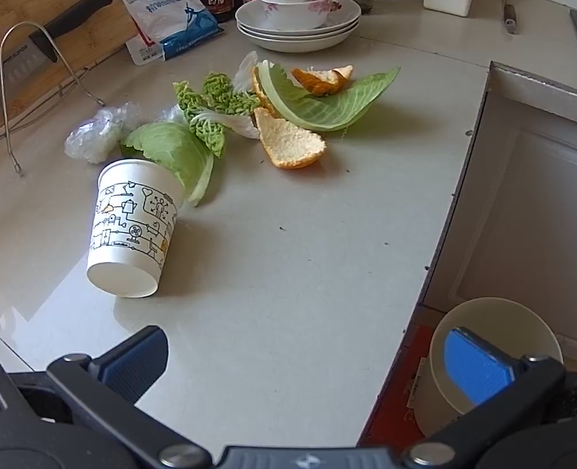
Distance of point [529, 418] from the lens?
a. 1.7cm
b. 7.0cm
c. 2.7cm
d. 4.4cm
b
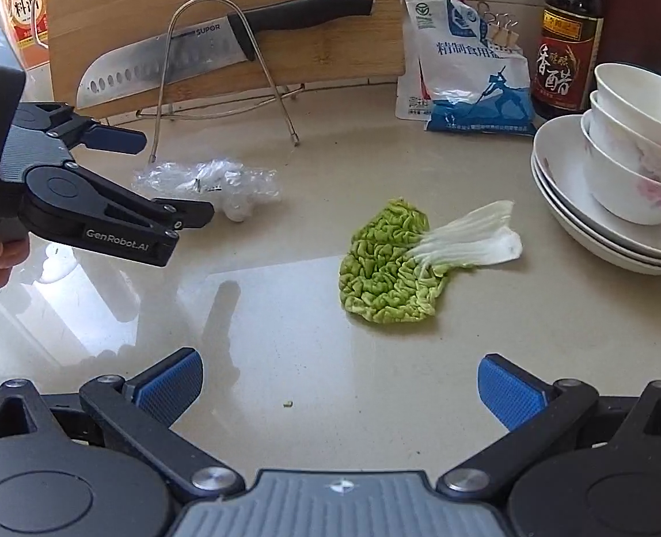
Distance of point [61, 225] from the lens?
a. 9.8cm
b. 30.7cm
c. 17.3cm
c
